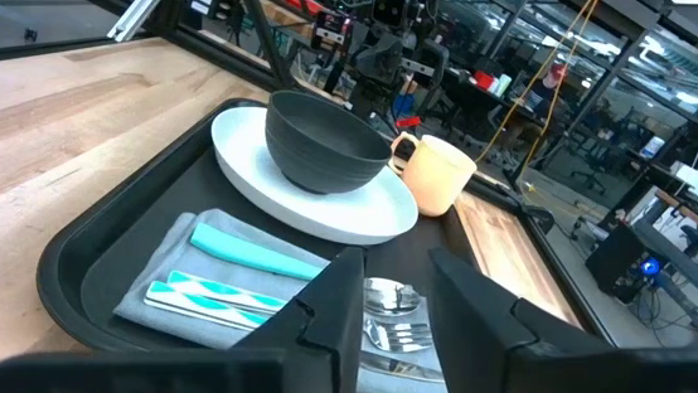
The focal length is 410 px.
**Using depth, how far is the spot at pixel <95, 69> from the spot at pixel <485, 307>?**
59.0 centimetres.

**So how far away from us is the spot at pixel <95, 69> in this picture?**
51.8 centimetres.

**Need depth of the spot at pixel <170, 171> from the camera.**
39.8 centimetres.

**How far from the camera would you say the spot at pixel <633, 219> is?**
324.1 centimetres.

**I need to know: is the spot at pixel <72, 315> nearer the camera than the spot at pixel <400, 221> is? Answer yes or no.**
Yes.

